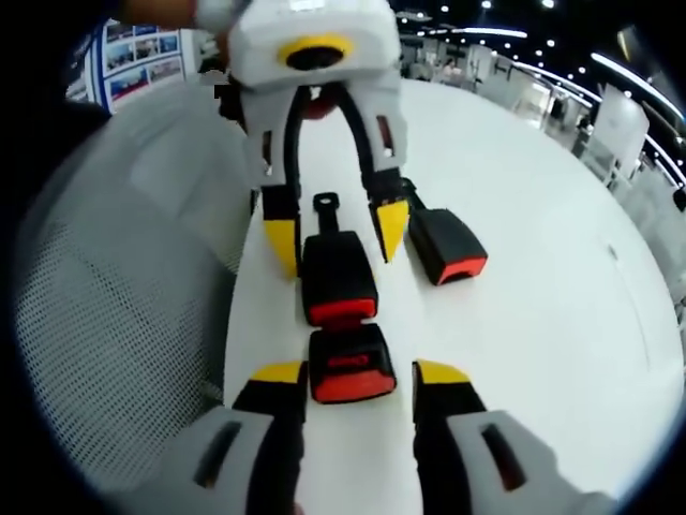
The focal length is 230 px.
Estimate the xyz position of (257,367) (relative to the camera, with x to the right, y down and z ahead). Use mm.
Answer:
(-67, 75, 143)

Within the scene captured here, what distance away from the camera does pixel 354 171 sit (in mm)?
293

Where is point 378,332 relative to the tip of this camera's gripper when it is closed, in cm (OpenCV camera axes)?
(1.4, -1.9, 1.3)

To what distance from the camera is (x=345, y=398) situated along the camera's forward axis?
0.380ft

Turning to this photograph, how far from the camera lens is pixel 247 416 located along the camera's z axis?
0.186ft

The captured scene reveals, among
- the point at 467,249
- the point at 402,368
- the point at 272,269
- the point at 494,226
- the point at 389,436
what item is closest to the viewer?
the point at 389,436

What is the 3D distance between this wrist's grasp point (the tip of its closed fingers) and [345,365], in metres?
0.010

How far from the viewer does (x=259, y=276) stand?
0.627 ft

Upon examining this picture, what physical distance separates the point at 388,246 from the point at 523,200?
11.41 inches

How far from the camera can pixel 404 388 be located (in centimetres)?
13.6

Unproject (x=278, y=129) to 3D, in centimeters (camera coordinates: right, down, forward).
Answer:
(-4.1, -7.8, 11.0)

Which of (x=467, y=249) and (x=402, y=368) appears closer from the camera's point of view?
(x=402, y=368)

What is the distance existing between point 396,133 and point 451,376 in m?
0.133

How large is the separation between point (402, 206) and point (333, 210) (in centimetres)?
10.6

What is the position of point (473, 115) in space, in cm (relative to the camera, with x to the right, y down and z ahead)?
(43.8, -52.7, 58.9)

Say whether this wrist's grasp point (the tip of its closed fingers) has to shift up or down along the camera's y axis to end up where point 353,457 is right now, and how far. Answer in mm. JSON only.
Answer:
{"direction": "down", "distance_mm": 63}

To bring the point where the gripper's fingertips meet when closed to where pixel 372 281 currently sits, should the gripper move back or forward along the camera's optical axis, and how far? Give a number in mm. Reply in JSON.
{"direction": "forward", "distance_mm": 29}

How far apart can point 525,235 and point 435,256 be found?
0.556 ft

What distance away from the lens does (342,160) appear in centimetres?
31.4

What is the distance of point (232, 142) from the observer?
0.241 m

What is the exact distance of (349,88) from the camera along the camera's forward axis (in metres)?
0.100

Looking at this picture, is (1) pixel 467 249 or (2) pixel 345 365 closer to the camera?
(2) pixel 345 365

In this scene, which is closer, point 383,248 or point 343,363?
point 343,363

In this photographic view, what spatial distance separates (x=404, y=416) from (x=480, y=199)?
27.6 centimetres

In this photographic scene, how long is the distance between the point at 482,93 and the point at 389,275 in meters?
1.919

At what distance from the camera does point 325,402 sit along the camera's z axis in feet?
0.400

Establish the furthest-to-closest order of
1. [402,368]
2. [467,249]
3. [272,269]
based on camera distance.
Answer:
[272,269] > [467,249] > [402,368]
